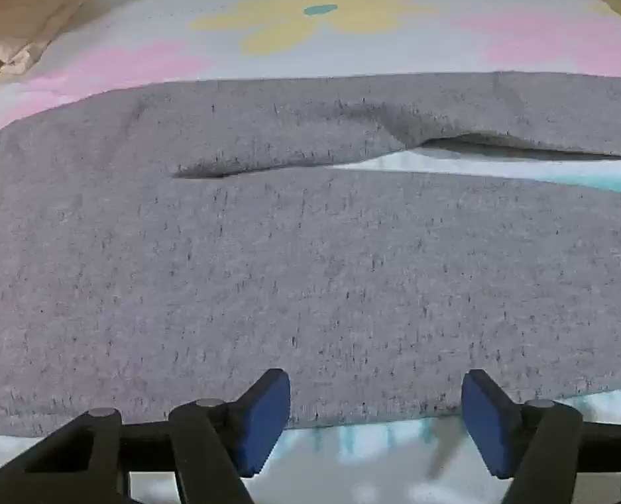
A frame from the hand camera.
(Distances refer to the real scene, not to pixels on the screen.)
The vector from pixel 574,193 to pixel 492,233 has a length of nine centimetres.
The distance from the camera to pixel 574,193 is thirty-five centimetres.
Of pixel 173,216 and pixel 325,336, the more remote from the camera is pixel 173,216.
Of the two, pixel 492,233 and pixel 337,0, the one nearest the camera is pixel 492,233.
